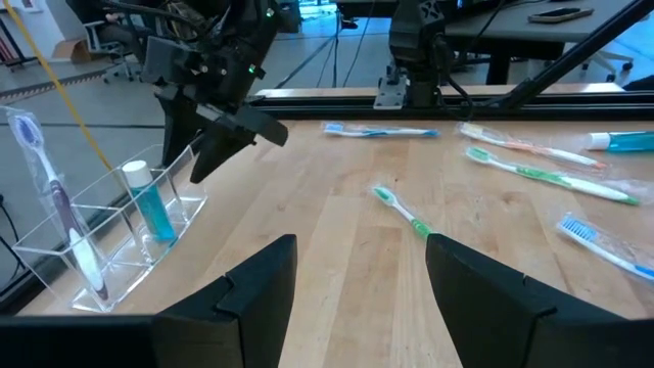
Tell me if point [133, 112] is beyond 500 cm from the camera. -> no
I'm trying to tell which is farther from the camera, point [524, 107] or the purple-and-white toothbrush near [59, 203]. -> Point [524, 107], I'd say.
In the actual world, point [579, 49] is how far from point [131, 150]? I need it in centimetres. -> Roughly 286.9 cm in a straight line.
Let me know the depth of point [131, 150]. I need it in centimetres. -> The depth is 259.6 cm.
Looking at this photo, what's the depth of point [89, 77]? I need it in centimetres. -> Estimated at 462.8 cm.
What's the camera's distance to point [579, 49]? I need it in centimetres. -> Roughly 47.8 cm from the viewpoint.
